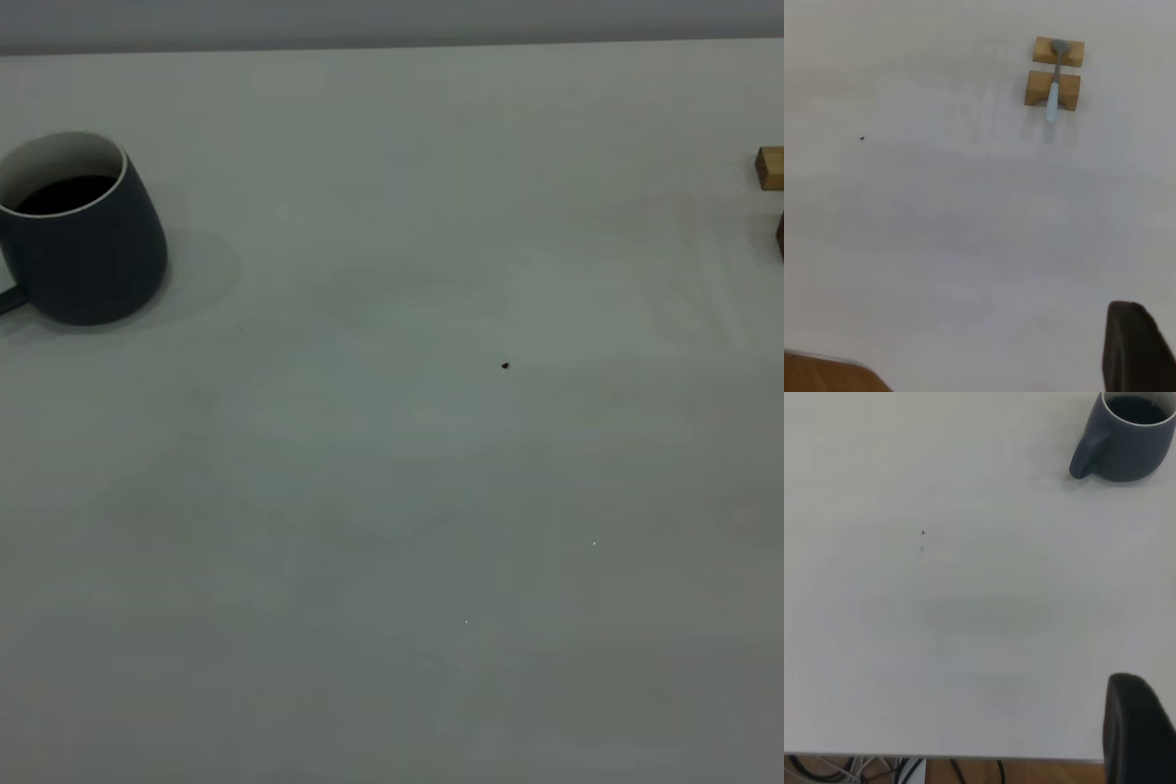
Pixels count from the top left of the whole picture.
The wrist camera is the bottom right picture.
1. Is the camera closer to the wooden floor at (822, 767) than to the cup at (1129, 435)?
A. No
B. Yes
A
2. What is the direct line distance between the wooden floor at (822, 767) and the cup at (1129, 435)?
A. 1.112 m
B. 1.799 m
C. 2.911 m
A
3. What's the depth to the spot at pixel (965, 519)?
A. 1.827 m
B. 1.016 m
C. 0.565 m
C
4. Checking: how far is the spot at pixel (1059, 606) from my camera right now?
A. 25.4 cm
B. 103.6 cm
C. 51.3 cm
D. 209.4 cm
C
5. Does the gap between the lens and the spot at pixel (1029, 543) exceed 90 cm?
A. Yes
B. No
B
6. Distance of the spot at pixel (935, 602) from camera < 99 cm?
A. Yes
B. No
A
